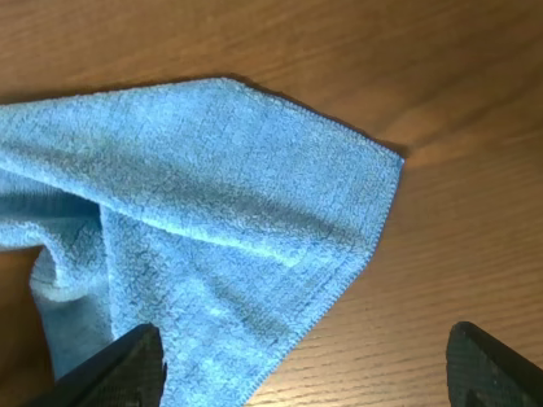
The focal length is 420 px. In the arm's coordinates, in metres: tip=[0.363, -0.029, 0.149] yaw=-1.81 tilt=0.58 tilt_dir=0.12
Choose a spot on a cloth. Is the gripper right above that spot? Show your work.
Cloth: pixel (197, 197)
Where the gripper would land: (361, 292)
Error right in the image ≈ -0.100 m
Error up in the image ≈ 0.057 m
Image right, in the arm's axes = (cos(yaw), sin(yaw)) = (cos(-1.81), sin(-1.81)) = (-0.237, -0.972)
Image up, in the arm's axes = (-sin(yaw), cos(yaw)) = (0.972, -0.237)
Move = error right × image right + error up × image up = -0.100 × (-0.237, -0.972) + 0.057 × (0.972, -0.237) = (0.079, 0.084) m
Goal = tip + move = (0.363, -0.029) + (0.079, 0.084) = (0.442, 0.055) m
Distance to move = √(0.079² + 0.084²) = 0.115 m
Lined up (within 0.02 m)? 0.115 ≥ 0.02, so no
